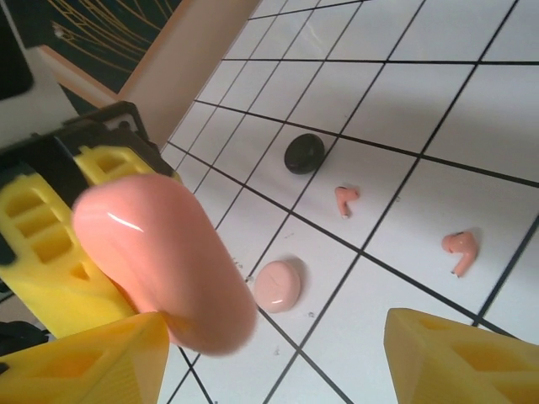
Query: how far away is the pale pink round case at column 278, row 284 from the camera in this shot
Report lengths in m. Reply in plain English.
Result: The estimated depth of the pale pink round case at column 278, row 284 from the camera is 0.314 m.
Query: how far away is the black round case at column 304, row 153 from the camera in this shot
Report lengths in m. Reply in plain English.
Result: The estimated depth of the black round case at column 304, row 153 from the camera is 0.364 m.
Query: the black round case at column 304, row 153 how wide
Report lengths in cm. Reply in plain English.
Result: The black round case at column 304, row 153 measures 4.6 cm across.
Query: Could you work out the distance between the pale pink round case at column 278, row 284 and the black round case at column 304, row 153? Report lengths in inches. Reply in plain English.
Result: A straight line from the pale pink round case at column 278, row 284 to the black round case at column 304, row 153 would be 5.7 in long.
